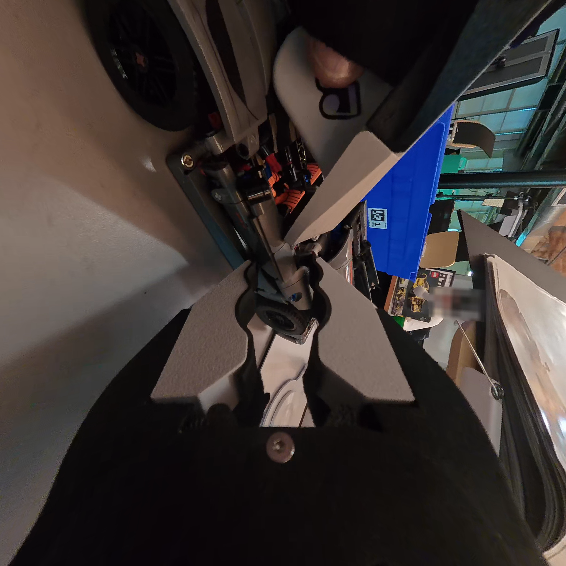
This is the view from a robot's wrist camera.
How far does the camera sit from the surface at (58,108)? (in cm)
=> Its depth is about 8.1 cm.
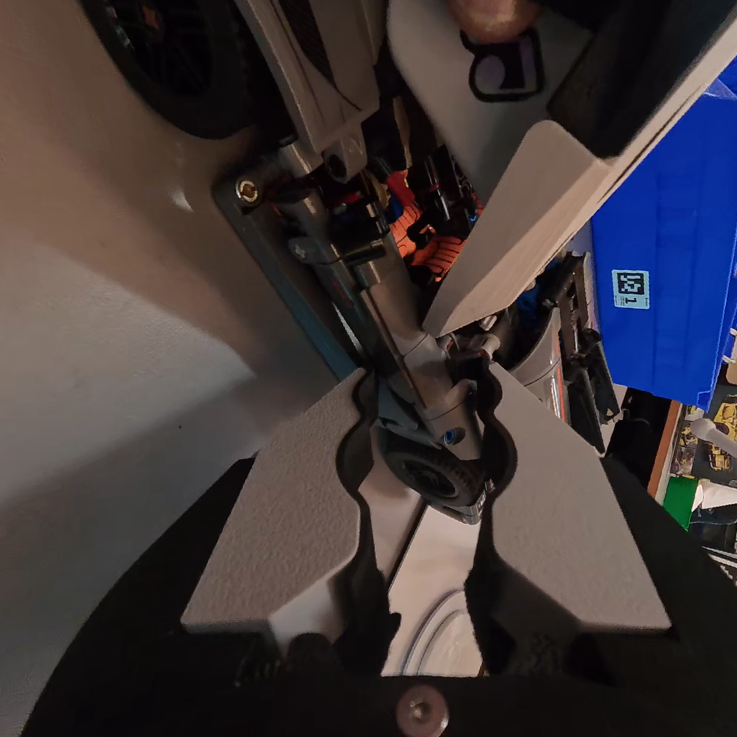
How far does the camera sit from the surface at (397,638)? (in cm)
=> Its depth is about 22.1 cm.
